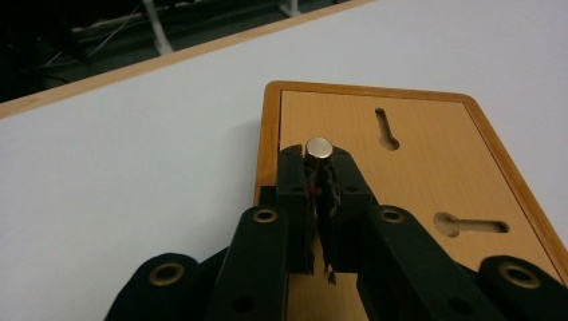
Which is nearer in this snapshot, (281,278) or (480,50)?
(281,278)

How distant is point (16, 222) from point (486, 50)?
35.3 centimetres

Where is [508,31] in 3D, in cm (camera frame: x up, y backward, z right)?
(12.1, -26.9, 20.9)

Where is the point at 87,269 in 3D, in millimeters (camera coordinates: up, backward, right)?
(-51, -134, -92)

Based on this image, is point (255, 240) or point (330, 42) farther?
point (330, 42)

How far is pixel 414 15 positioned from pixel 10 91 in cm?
134.6

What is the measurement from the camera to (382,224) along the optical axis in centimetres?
6.8

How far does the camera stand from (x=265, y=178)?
10.8 cm

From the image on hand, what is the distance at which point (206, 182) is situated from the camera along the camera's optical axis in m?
0.165

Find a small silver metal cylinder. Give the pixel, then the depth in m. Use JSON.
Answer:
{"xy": [319, 147], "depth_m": 0.096}

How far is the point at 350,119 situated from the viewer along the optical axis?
5.72 inches

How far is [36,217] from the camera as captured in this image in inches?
6.02

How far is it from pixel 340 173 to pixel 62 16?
5.429 ft

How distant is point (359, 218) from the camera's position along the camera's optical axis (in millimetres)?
77

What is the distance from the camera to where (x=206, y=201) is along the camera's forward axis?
15.7 cm

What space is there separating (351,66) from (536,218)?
169 mm

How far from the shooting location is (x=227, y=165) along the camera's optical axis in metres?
0.173

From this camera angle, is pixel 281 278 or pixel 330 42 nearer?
pixel 281 278
